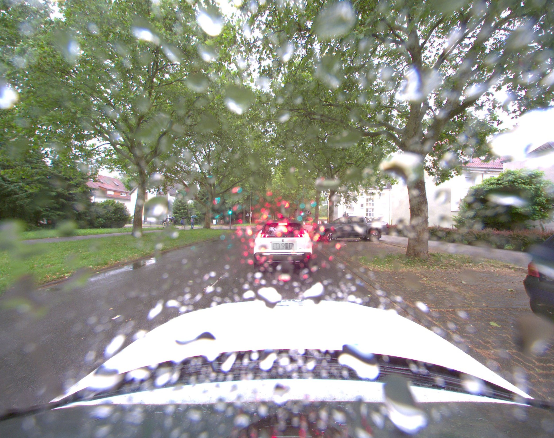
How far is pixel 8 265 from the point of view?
6227 mm

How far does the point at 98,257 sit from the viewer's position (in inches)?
308

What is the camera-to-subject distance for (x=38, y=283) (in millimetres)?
5164

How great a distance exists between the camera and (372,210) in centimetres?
5391

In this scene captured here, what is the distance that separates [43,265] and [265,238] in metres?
6.39

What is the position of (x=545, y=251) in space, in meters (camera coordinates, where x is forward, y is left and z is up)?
(2.90, -3.80, -0.45)

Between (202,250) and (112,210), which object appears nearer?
(202,250)

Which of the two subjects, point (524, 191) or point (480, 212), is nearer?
point (524, 191)

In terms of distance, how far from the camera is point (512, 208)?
38.4ft

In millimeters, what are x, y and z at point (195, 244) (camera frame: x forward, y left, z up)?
(13547, 5051, -1588)

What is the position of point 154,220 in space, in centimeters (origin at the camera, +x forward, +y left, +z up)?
(5122, 2849, -31)

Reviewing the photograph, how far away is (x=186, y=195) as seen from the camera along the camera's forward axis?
168ft

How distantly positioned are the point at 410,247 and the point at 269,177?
27226mm

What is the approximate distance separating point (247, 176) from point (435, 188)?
942 inches

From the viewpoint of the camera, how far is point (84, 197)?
2730 cm

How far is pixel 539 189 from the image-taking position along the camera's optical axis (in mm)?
11118

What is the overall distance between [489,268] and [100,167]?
79.0 feet

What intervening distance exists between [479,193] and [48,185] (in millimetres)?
39150

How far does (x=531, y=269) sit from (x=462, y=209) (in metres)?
18.3

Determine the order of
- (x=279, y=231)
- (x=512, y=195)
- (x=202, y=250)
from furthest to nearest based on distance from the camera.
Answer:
(x=512, y=195) > (x=202, y=250) > (x=279, y=231)

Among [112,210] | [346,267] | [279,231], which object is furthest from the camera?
[112,210]

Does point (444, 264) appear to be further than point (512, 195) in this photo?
No

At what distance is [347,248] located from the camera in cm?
1102
